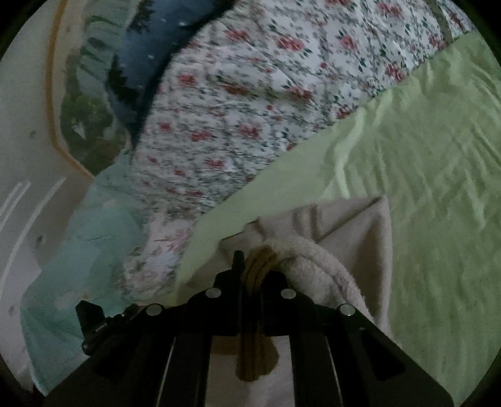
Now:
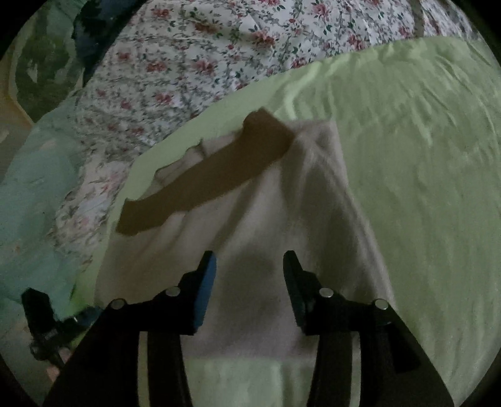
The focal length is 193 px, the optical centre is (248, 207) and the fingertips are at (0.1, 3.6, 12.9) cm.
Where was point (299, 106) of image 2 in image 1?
[351, 176]
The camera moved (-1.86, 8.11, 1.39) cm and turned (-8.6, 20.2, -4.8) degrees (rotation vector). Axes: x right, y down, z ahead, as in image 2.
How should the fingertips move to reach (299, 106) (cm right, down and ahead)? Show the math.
Match in image 1: (351, 176)
Lens distortion: too large to triangulate
Depth ~ 25.8 cm
Right of the camera ~ 7.9 cm
Down from the camera ~ -15.4 cm
From the fingertips = (right, down, depth) - fingertips = (7.9, -15.4, 25.8) - (0.1, 3.6, 12.9) = (7.8, -19.0, 12.9) cm
Between the fingers? no
